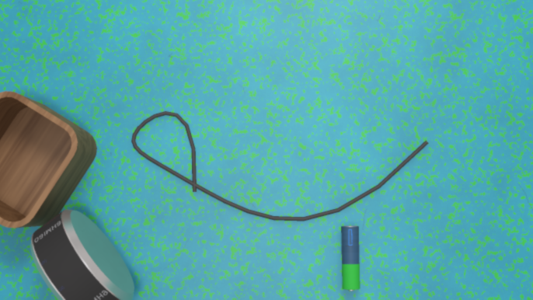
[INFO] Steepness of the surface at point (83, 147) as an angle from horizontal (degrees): 90
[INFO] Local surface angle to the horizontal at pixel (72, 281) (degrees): 12
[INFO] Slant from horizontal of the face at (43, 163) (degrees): 0
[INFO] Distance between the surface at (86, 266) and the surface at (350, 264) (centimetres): 20
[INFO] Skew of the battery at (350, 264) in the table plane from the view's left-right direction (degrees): 90
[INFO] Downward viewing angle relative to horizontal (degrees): 85
